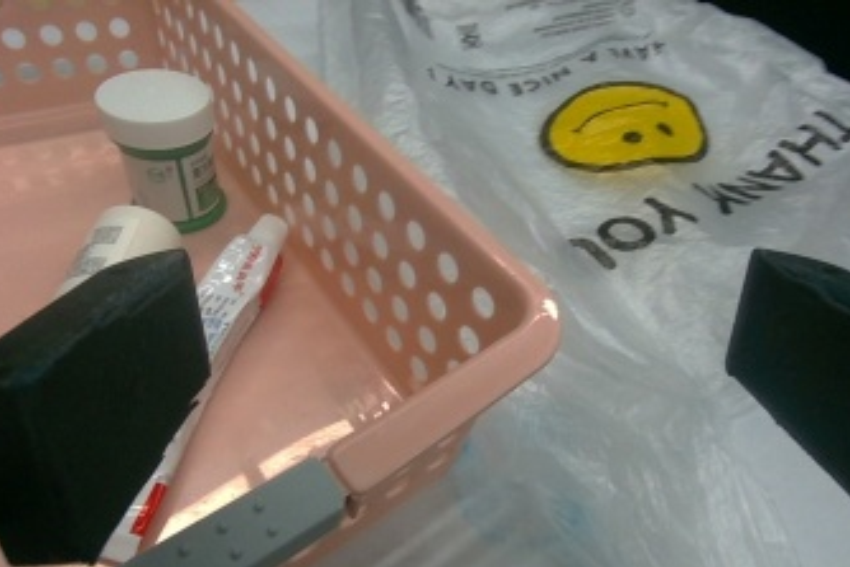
**How wide is the white-capped jar @ (x=153, y=102), for grasping purposes? (in meters) Just the number.**
0.035

**I want to know how far the white-capped jar @ (x=153, y=102) is from the camera. (in meters) Just the number.**
0.206

